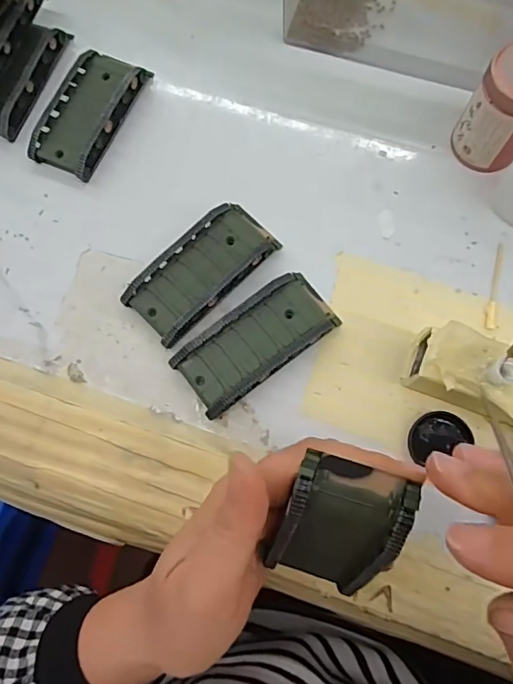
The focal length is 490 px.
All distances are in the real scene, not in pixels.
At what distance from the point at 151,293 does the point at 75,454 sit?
0.341ft

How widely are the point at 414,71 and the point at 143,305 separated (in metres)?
0.257

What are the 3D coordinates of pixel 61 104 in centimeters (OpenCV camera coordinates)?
(-13.3, -16.2, 33.4)

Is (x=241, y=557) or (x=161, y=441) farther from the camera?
(x=161, y=441)

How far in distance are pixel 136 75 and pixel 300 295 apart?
19.4 cm

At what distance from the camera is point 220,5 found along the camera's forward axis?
1.209ft

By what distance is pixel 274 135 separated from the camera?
0.341 m

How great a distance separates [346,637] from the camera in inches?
14.49

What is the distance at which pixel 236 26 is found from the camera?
1.192ft

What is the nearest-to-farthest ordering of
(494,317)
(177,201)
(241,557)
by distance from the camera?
1. (241,557)
2. (494,317)
3. (177,201)

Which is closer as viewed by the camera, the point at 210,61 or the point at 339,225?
the point at 339,225

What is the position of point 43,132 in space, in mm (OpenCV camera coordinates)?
(-143, -141, 328)

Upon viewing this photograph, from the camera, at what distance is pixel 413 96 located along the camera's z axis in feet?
1.132

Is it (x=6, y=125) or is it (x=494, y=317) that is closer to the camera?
(x=494, y=317)

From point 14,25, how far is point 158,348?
9.50 inches

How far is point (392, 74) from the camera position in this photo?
1.155ft

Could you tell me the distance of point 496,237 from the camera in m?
0.317

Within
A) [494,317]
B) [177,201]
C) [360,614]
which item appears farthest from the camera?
[177,201]

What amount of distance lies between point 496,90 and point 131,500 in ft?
1.014

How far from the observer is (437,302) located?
1.001ft

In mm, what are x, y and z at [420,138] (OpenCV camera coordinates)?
(113, -140, 336)

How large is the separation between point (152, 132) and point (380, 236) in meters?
0.175

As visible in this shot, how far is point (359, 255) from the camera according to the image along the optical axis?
31.7cm
